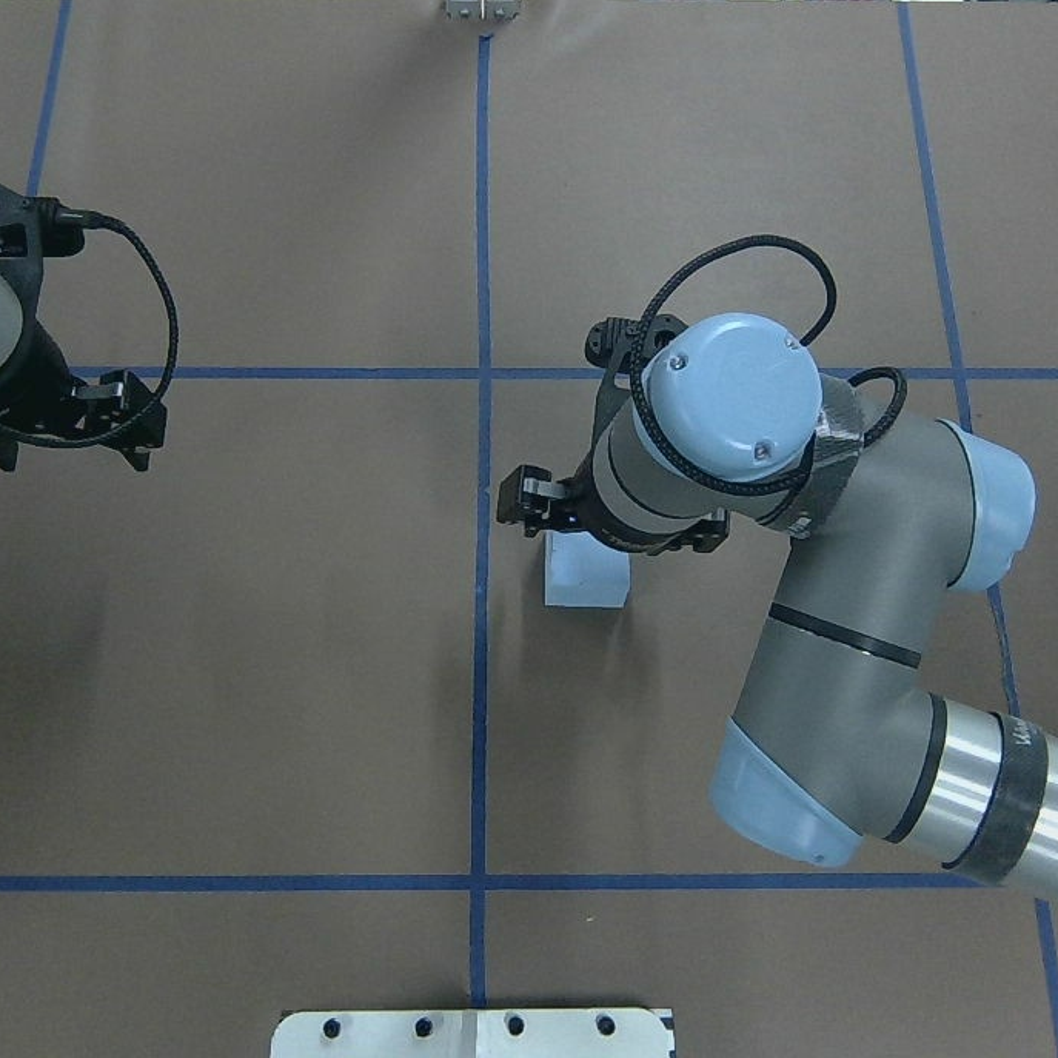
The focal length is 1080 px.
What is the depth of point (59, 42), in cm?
101.6
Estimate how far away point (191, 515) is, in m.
0.853
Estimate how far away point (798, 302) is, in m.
0.929
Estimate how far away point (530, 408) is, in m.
0.889
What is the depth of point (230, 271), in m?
0.933
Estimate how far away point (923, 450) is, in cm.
50.3
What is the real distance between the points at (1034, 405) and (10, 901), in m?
0.872
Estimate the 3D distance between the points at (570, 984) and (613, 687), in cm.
20.7
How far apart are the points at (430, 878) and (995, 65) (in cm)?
89.5
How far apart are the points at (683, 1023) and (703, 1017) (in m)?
0.015
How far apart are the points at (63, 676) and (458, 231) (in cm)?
48.9
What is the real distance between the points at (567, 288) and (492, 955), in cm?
53.5
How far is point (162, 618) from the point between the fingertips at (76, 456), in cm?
14.8
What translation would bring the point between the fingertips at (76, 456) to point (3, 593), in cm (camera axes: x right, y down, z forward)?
-8.9, 10.2, 8.4
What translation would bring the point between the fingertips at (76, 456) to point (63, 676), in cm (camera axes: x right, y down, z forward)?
-3.4, 16.2, 6.1
